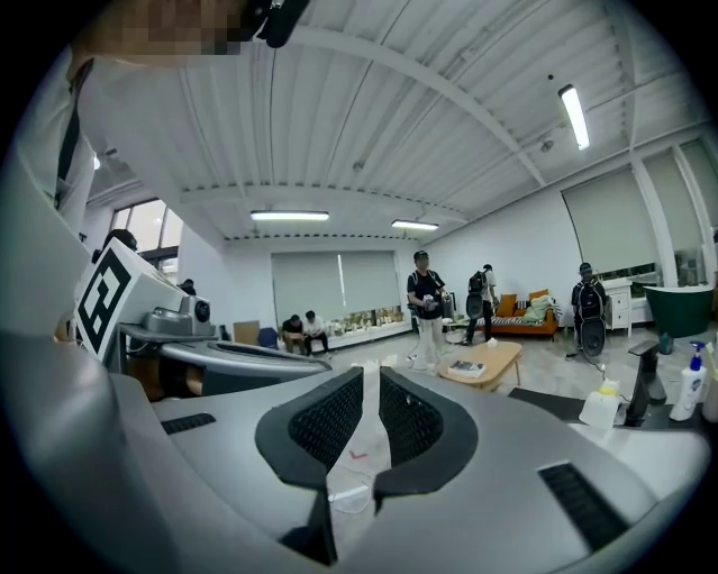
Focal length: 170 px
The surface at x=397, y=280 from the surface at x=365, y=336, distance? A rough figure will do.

196 centimeters

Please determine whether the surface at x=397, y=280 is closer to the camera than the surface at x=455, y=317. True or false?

false

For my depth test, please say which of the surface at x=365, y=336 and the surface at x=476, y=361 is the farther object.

the surface at x=365, y=336

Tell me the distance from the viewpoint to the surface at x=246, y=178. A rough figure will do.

183 centimeters

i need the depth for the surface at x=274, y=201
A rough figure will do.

237 centimeters

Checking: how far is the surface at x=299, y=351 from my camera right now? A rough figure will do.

355 centimeters

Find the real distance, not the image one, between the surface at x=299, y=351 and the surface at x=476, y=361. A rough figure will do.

339 centimeters

